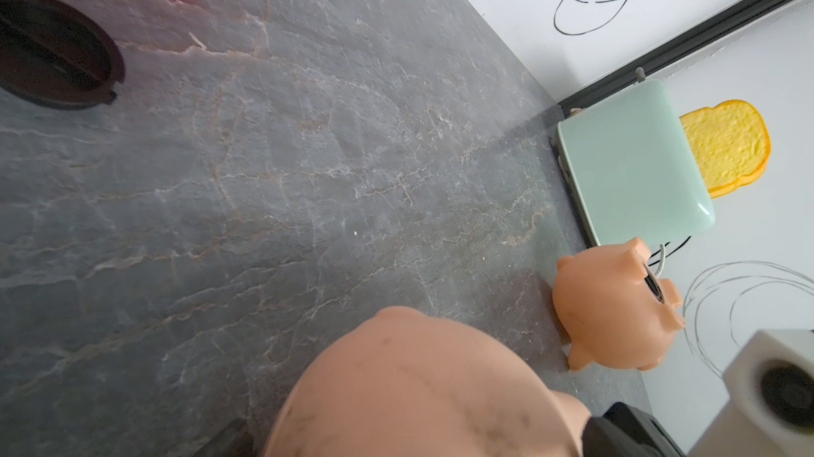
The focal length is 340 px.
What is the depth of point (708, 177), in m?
0.468
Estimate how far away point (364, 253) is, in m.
0.186
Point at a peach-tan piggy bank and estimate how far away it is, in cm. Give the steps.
Position in the image: (617, 307)
Endpoints: (562, 323), (679, 294)
Size in pixels = sqrt((679 - 562)**2 + (323 - 294)**2) = 121 px
Actual size ~ 11.5 cm
Distance = focal length * actual size / size in pixels = 340 * 11.5 / 121 = 32.3 cm
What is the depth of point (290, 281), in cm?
14.9
